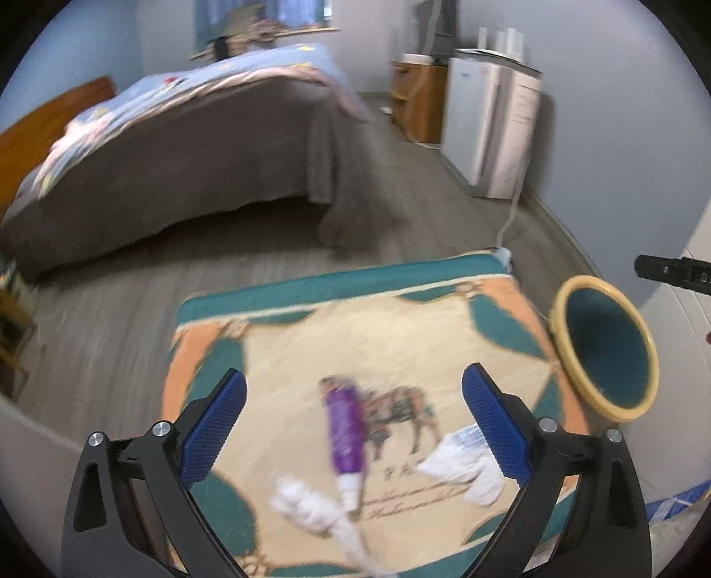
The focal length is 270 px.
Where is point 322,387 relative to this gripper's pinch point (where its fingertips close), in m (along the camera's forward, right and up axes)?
(0.165, -0.038, -0.070)

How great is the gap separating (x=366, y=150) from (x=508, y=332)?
127.2 cm

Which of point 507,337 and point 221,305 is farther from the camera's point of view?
point 221,305

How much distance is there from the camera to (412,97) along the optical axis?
3.976ft

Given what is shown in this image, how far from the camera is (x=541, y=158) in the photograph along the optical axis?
81.8 cm

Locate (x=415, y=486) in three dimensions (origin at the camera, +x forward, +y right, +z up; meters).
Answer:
(0.220, 0.059, -0.193)

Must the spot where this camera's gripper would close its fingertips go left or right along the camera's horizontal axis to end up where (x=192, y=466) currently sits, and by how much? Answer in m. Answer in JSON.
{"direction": "left", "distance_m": 0.048}

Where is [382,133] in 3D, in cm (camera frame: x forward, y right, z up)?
(152.7, 16.3, 102.3)

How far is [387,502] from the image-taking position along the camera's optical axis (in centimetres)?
21.0

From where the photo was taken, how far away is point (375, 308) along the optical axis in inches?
14.02

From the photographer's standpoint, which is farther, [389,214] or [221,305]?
[389,214]

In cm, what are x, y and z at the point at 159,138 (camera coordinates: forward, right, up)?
(52.6, -55.7, 43.8)

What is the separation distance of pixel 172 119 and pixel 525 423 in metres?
0.873

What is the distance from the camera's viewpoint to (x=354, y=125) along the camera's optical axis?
2.292 ft

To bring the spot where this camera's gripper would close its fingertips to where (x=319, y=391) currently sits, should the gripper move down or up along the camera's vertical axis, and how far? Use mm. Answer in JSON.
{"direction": "down", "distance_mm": 75}

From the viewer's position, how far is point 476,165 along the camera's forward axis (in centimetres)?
90.9

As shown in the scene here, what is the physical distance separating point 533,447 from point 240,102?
772 millimetres

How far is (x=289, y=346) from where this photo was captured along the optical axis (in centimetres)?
32.5

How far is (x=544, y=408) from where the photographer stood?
0.250m

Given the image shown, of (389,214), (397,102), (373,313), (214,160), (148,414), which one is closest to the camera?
(373,313)

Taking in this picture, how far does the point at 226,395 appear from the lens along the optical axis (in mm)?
90

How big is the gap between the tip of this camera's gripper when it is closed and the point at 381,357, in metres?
0.193

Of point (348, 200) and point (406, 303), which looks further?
point (348, 200)

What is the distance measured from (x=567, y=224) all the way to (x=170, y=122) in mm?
1328

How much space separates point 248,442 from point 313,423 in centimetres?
7.6

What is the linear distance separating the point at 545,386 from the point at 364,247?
62.2 centimetres

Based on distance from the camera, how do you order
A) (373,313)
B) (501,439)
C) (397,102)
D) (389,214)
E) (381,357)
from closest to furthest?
(501,439) → (381,357) → (373,313) → (389,214) → (397,102)
